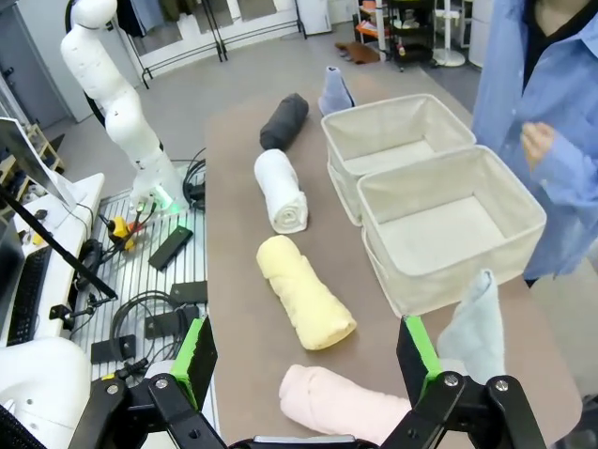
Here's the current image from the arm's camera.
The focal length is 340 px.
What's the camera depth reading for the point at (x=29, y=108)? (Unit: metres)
about 3.389 meters

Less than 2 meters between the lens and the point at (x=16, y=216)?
yes

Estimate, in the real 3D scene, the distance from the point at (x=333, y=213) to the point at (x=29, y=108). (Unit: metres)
about 4.830 meters

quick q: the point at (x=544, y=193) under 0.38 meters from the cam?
no

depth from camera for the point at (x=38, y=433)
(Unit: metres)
about 0.274 meters

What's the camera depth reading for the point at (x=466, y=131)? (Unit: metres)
about 0.641 meters

